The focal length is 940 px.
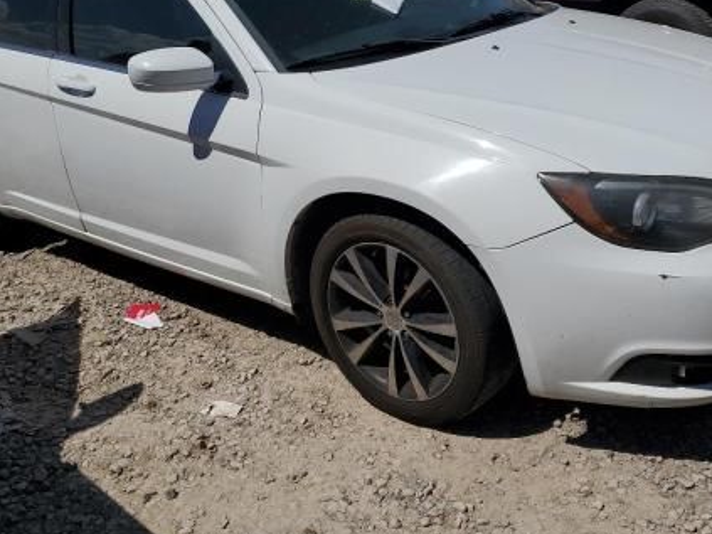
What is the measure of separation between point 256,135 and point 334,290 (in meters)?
0.58

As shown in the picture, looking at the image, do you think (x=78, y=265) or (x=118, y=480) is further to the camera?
(x=78, y=265)

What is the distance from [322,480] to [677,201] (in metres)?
1.36

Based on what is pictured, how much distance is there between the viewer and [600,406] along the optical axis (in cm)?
315

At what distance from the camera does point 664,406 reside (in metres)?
2.71

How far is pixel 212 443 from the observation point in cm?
321

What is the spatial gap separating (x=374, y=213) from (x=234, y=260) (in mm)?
706

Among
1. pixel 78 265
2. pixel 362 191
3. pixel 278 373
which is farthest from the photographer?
pixel 78 265

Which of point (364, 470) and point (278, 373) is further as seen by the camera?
point (278, 373)

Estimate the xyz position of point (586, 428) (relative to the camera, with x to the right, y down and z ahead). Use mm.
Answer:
(750, 525, 3064)

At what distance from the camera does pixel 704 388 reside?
268 cm

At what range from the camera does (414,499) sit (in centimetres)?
284

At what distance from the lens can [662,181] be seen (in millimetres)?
2574

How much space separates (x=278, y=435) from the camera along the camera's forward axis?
10.5 ft

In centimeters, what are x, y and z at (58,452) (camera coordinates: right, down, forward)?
(-101, 63, 325)

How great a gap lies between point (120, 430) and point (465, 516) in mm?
1298

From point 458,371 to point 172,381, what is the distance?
1242 mm

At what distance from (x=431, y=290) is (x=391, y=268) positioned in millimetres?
150

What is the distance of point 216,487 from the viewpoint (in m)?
3.00

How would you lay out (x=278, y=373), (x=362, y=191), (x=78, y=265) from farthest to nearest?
(x=78, y=265) > (x=278, y=373) > (x=362, y=191)

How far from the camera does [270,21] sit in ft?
11.0

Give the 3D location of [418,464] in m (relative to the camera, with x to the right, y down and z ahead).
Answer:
(0.20, 0.62, 2.99)
